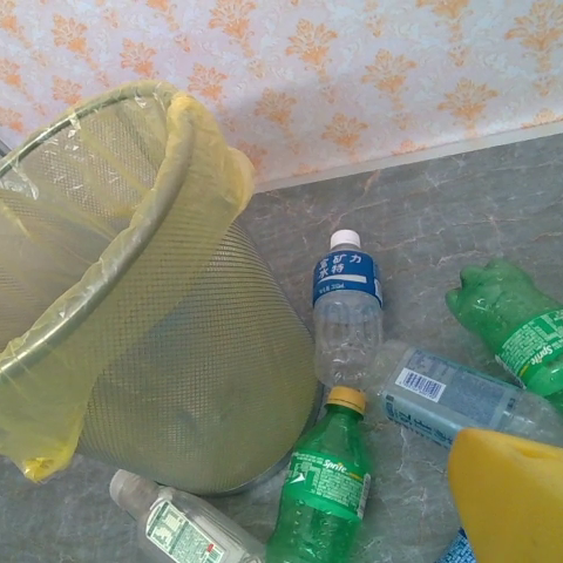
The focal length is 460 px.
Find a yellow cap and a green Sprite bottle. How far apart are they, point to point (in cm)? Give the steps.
Yellow cap: at (350, 398), depth ≈ 37.3 cm
Green Sprite bottle: at (537, 339), depth ≈ 31.1 cm
Difference in the image plane ≈ 12.4 cm
Depth difference = 37.3 - 31.1 = 6.2 cm
Total distance = sqrt(difference in the image plane^2 + depth difference^2) = sqrt(12.4^2 + 6.2^2) = 13.9 cm
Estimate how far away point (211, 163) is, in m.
0.267
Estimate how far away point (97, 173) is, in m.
0.413
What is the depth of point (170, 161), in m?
0.234
